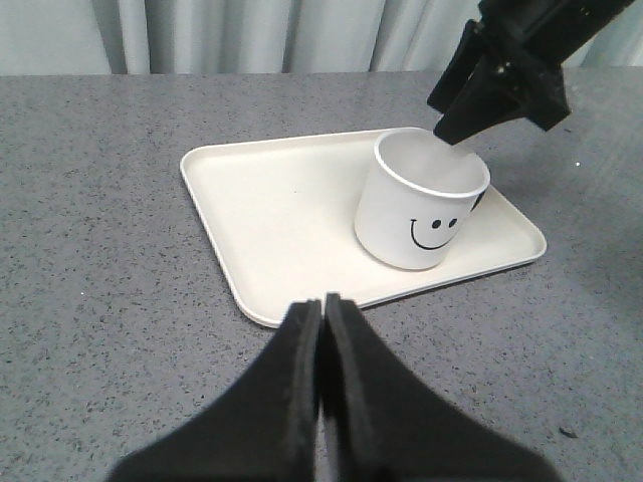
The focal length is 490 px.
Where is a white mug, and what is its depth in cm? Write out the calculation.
Location: (396, 228)
Edge pixels: (367, 178), (462, 223)
Size in the image = sqrt((462 - 367)^2 + (223 - 178)^2) = 105 px
True size ≈ 8.1 cm
Distance = focal length * true size / size in the image = 490 * 8.1 / 105 = 37.8 cm
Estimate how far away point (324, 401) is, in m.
0.107
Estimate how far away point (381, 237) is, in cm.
39.5
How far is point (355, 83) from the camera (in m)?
0.677
